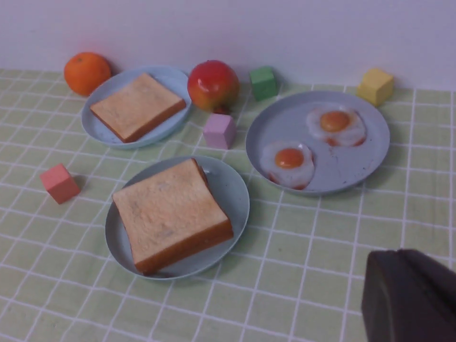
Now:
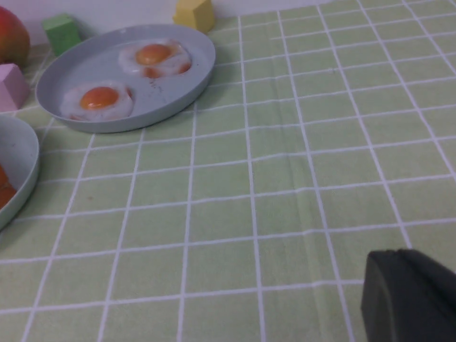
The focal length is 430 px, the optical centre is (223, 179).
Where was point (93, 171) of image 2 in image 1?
[282, 226]
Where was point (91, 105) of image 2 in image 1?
[282, 164]
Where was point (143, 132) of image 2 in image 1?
[320, 199]
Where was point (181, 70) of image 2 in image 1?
[356, 143]
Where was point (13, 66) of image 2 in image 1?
[229, 119]
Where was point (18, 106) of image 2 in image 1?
[228, 147]
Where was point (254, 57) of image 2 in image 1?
[421, 143]
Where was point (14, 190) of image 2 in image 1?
[232, 232]
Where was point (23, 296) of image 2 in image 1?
[238, 313]
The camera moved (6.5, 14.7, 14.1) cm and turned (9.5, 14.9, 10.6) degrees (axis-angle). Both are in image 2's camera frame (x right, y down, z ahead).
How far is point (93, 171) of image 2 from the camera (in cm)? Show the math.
Match in image 1: (282, 226)
Lens distortion: small
Corrected for the turn = (282, 226) rotated by (-9.5, -14.9, -10.6) degrees = (185, 298)
Disparity in y = 298 − 171 = 127 px
Pixels from centre = 298 − 179 = 119 px
Depth = (focal length × move down − pixels from centre × move ahead) ÷ disparity = (430 × 14.7 − 119 × 14.1) ÷ 127 = (6321 − 1677.9) ÷ 127 = 4643.1 ÷ 127 = 36.6 cm
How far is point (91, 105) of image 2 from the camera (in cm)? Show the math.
Match in image 1: (282, 164)
Lens distortion: small
Corrected for the turn = (282, 164) rotated by (-9.5, -14.9, -10.6) degrees = (173, 235)
Disparity in y = 235 − 105 = 130 px
Pixels from centre = 235 − 179 = 56 px
Depth = (focal length × move down − pixels from centre × move ahead) ÷ disparity = (430 × 14.7 − 56 × 14.1) ÷ 130 = (6321 − 789.6) ÷ 130 = 5531.4 ÷ 130 = 42.5 cm
